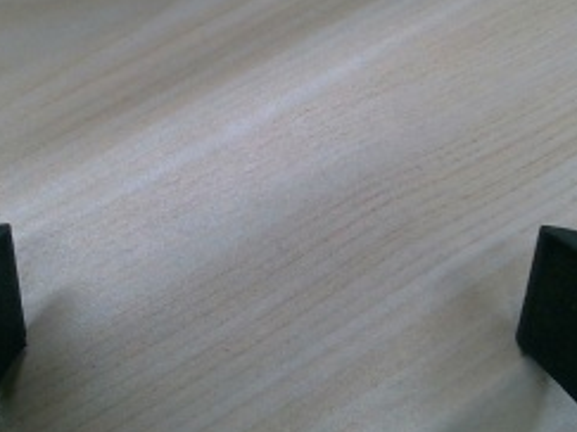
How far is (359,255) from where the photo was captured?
5.80 inches

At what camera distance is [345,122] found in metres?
0.17

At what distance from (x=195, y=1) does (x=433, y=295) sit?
0.13 metres

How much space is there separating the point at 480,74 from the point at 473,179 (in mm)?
43

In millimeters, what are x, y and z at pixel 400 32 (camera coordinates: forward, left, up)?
(188, -39, 65)

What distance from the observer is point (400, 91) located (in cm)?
17.6

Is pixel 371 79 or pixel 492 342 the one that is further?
pixel 371 79

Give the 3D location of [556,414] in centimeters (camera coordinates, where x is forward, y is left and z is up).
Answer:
(13.5, -6.5, -4.9)

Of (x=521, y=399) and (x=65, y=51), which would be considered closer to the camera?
(x=521, y=399)

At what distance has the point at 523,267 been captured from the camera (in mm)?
152

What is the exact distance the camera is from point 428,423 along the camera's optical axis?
130 millimetres

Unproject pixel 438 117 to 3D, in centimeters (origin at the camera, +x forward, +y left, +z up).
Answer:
(17.3, -4.7, 3.2)

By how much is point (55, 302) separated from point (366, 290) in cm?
8.4

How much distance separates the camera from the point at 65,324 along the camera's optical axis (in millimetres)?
128

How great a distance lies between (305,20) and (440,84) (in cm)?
5.2

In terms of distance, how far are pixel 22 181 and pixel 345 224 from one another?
0.315ft

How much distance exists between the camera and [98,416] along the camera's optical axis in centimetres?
12.0

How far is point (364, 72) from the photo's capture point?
17.8 cm

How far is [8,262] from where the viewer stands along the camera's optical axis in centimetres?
8.8

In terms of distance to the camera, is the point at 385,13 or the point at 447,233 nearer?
the point at 447,233

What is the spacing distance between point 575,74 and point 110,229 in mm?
163
